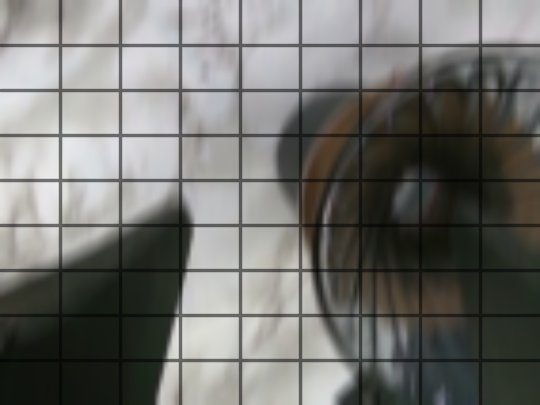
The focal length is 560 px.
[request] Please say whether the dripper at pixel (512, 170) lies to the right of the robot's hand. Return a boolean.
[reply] True
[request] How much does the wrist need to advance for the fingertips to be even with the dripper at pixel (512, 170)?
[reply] Approx. 0.038 meters
